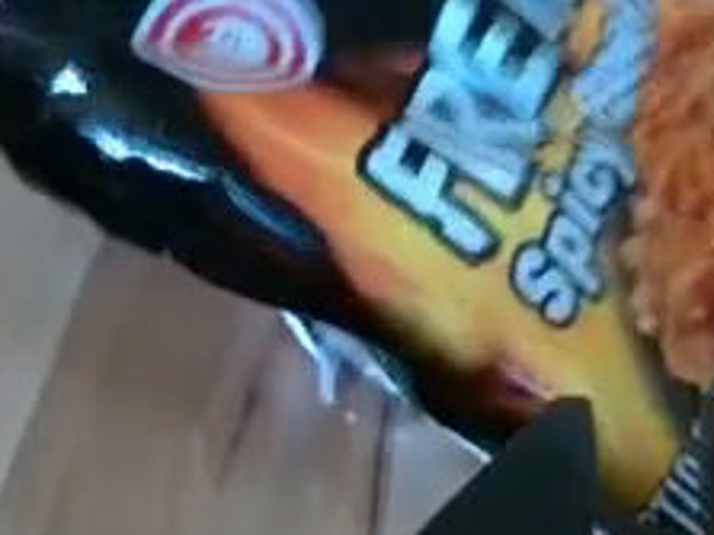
Judge whether point <72, 225> lies more than 300 mm away from the camera. Return a boolean.
Answer: False
What is the distance between point <260, 216> and point <72, 225>, measured point to point?
Answer: 36 mm.
please estimate depth for point <424, 1>
Answer: 143 mm.
For this image, determine the depth of point <292, 132>.
Answer: 128 mm.
How far is point <260, 216> from me, looking through this camera?
Answer: 124 mm.
Determine the distance from point <158, 264> to point <424, 1>.
Answer: 50 mm.
In this picture, how far from the camera is point <158, 264>?
Answer: 147 mm.
